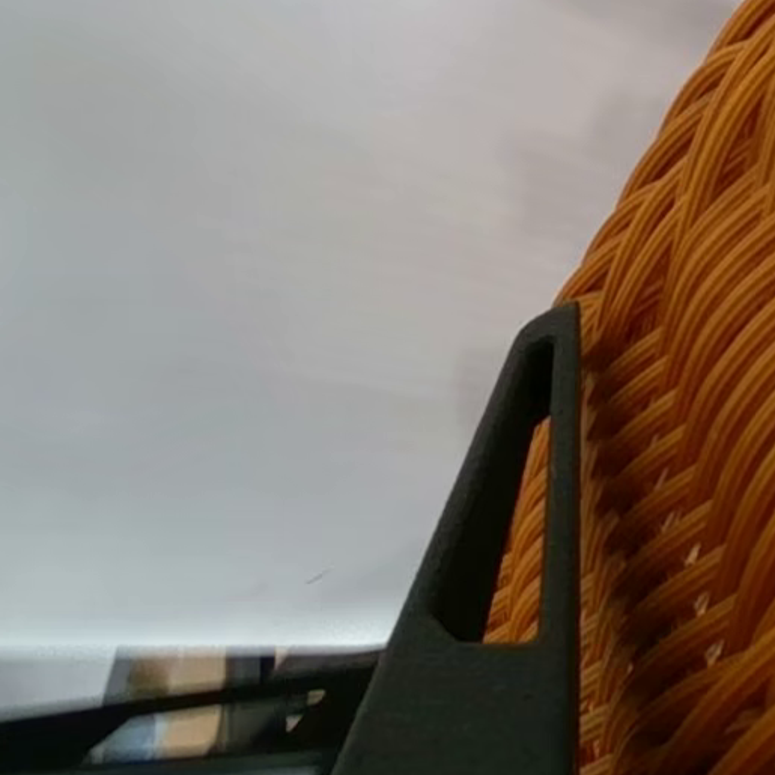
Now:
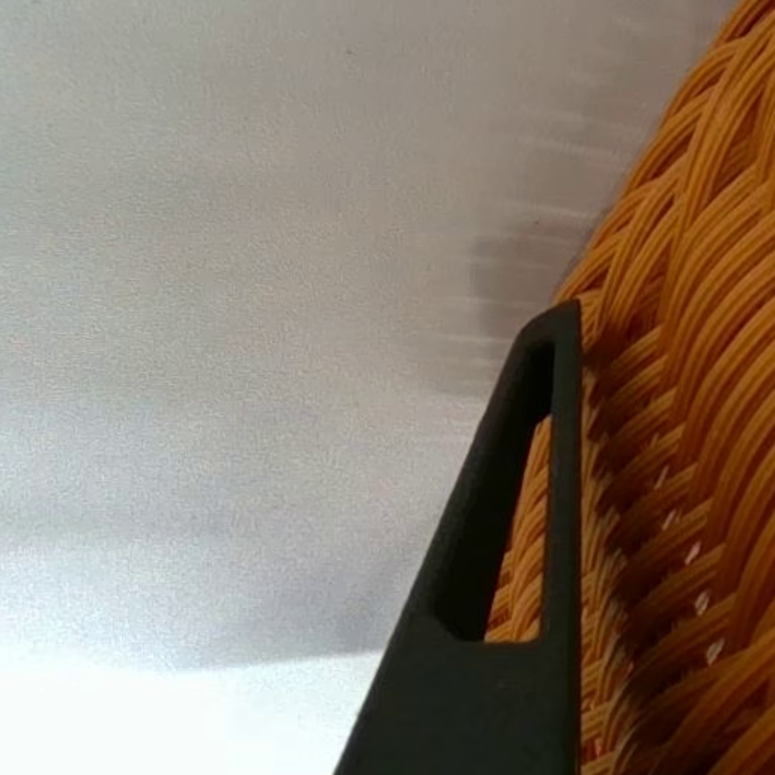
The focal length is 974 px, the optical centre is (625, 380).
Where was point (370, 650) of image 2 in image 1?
hidden
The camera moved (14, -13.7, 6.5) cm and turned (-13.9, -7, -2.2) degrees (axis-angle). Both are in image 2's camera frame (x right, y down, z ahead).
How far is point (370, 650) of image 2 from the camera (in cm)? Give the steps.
Same point in image 1: hidden, so can't triangulate
Depth ≈ 23.4 cm
